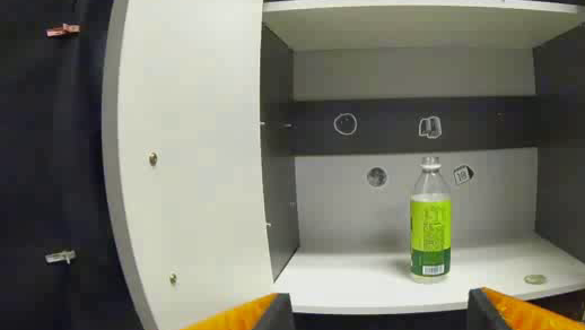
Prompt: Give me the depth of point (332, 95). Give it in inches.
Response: Estimated at 27.1 in.

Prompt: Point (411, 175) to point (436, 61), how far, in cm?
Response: Best guess: 26.2 cm.

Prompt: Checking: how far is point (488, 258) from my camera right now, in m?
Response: About 0.547 m from the camera.

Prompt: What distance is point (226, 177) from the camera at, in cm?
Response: That's 35.0 cm.

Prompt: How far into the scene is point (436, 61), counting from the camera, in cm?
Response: Roughly 63.7 cm from the viewpoint.

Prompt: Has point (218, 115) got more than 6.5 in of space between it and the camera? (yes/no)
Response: yes

